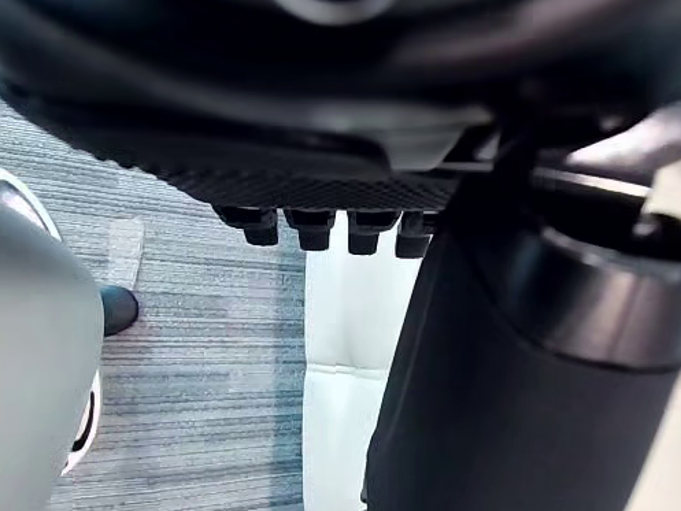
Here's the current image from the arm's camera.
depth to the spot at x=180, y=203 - 0.570 metres.
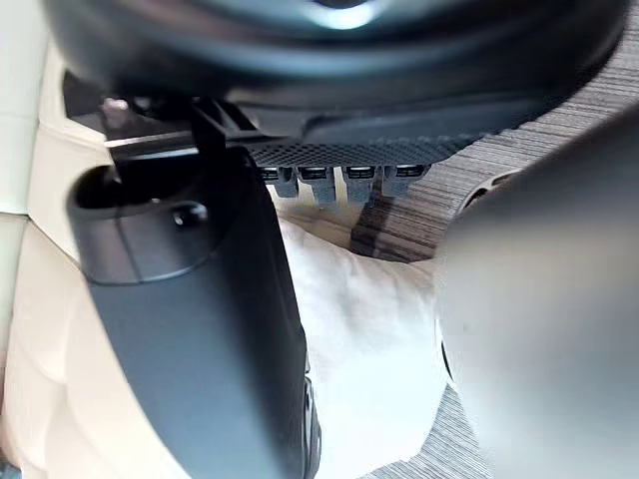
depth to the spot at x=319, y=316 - 0.317 metres.
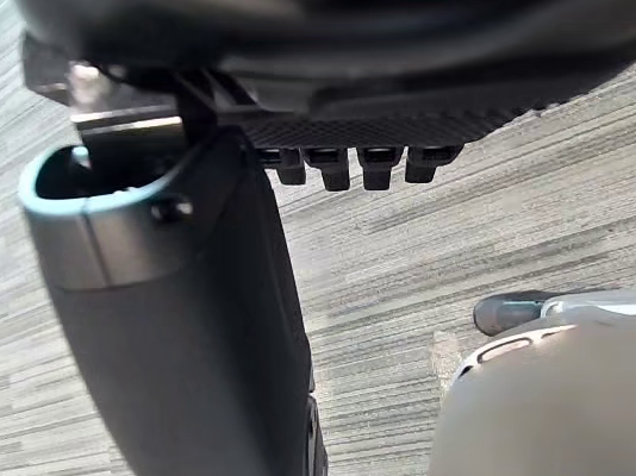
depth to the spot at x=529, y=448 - 0.108 metres.
